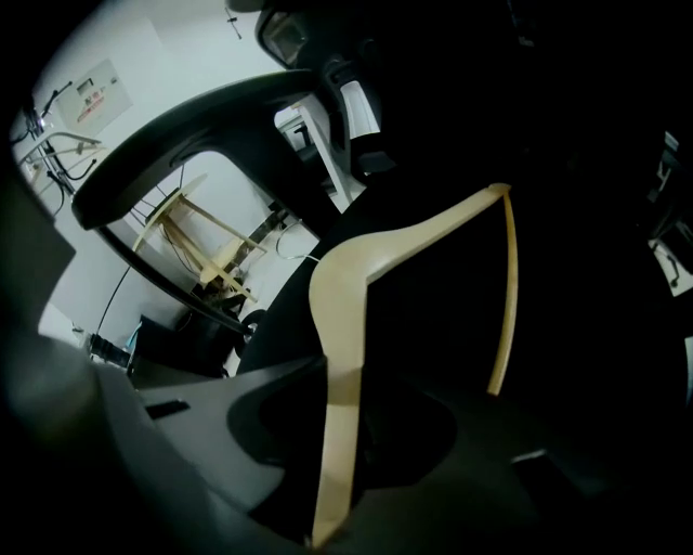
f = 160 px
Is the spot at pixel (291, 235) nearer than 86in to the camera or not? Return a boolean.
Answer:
True
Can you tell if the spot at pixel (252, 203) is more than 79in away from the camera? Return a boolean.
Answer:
False
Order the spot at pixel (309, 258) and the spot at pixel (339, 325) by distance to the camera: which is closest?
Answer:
The spot at pixel (339, 325).
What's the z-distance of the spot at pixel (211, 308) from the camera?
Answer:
23.4in.
